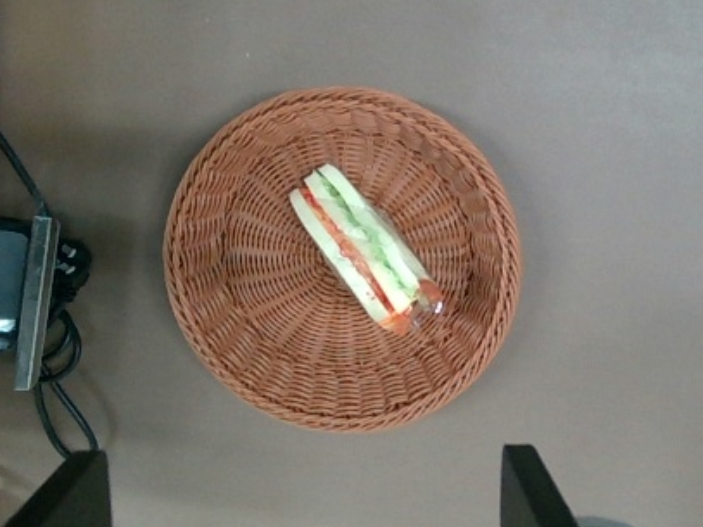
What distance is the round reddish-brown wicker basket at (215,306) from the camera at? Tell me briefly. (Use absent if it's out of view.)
Measured from the camera, the round reddish-brown wicker basket at (215,306) is 59.7 cm away.

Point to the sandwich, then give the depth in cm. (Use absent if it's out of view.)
(363,246), 49.7 cm

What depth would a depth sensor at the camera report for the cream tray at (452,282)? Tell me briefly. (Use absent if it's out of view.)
absent

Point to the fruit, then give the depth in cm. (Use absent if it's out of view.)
absent

